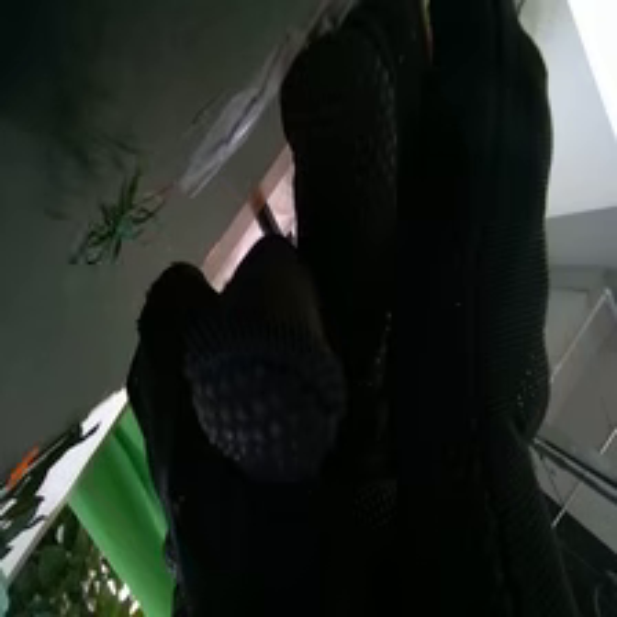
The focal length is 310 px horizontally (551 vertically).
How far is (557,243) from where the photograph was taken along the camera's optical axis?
320.1 centimetres

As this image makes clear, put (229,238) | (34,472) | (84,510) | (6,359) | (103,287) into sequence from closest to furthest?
1. (6,359)
2. (103,287)
3. (34,472)
4. (229,238)
5. (84,510)

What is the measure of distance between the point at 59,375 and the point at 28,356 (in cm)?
3.9

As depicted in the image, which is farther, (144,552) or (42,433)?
(144,552)

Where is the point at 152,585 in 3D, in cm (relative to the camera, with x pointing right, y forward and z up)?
(-63.4, 123.3, -62.7)

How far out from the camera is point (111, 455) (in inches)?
45.21

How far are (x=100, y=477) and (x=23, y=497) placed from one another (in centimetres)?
114.7

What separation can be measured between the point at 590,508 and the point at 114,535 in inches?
124.55

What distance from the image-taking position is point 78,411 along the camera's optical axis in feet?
0.713

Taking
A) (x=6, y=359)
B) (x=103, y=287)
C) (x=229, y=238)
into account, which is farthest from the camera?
(x=229, y=238)

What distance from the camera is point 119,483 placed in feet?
3.819

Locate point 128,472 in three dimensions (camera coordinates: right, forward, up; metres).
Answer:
(-0.695, 1.171, -0.354)

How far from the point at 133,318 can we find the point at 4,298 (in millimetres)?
119

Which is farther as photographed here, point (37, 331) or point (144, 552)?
point (144, 552)

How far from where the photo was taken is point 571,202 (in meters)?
2.856

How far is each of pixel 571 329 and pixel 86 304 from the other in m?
3.758

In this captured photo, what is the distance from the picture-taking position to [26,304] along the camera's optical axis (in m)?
0.102

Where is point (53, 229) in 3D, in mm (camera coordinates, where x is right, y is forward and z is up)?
(-79, 94, 13)

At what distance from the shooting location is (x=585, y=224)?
2.925m

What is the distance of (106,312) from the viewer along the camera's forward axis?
0.164m

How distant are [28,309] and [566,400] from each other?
3.491m

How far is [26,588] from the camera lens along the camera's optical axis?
2024 millimetres

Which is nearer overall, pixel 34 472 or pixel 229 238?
pixel 34 472
